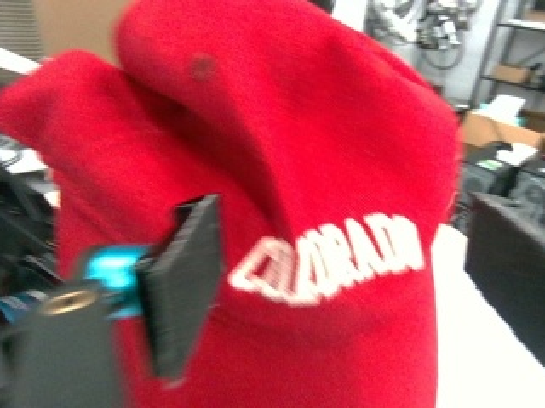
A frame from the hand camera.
The point at (467, 339) and the point at (377, 33): which is further from the camera?
Answer: The point at (377, 33).
How far off is the point at (460, 357) from whoever took this picture?
Answer: 29 cm.
Please report the distance between the lens and the point at (476, 94).
Answer: 288 cm.
